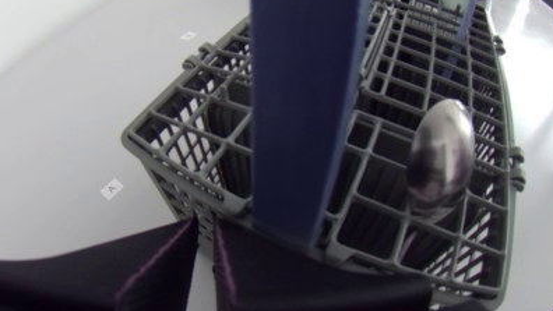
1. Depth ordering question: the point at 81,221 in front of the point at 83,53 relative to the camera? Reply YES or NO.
YES
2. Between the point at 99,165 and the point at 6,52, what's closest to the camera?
the point at 99,165
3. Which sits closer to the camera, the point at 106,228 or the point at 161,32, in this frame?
the point at 106,228
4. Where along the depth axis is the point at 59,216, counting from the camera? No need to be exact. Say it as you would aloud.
twenty-two centimetres
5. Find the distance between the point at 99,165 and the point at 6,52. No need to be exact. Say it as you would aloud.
thirty-six centimetres
